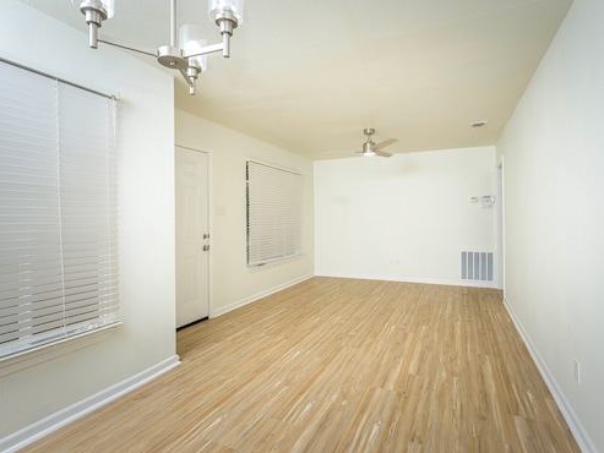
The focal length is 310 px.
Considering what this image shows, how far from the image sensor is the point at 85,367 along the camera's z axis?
223 centimetres

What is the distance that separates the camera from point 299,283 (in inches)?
246

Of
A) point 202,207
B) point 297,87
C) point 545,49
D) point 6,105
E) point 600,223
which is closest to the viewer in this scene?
point 600,223

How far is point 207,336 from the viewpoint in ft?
11.6

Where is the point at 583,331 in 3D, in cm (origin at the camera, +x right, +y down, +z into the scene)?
(158, 59, 164)

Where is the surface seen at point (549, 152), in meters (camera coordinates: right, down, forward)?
(1.85, -0.55, 2.23)

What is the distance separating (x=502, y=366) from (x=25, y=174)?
3.73 m

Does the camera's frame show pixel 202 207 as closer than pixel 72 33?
No

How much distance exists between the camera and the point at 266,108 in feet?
11.9

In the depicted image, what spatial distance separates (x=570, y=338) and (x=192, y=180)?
396cm

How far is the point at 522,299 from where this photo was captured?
3.18 meters

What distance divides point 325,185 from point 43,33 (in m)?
5.32

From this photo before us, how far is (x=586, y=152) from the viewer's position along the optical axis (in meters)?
1.59

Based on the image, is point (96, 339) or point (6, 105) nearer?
point (6, 105)

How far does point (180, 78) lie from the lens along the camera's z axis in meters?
2.92

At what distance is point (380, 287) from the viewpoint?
5724mm

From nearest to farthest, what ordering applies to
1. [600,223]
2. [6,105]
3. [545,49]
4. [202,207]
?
1. [600,223]
2. [6,105]
3. [545,49]
4. [202,207]

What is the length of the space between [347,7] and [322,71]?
0.81 metres

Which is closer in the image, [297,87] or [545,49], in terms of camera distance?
[545,49]

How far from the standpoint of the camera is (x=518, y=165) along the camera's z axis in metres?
3.29

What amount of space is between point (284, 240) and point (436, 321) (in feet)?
10.0

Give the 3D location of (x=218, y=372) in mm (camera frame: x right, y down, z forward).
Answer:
(-695, 1244, 2676)

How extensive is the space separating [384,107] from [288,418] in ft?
10.3
